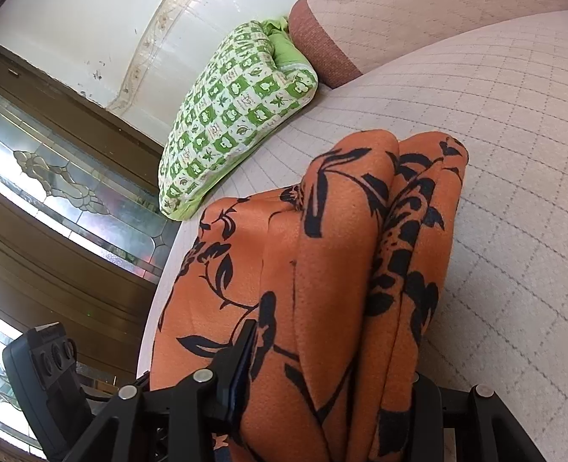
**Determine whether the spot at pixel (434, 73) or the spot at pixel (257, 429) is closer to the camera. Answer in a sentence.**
The spot at pixel (257, 429) is closest.

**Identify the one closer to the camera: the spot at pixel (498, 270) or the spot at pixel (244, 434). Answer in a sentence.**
I'd say the spot at pixel (244, 434).

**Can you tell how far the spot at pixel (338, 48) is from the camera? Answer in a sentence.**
That's 43.9 centimeters.

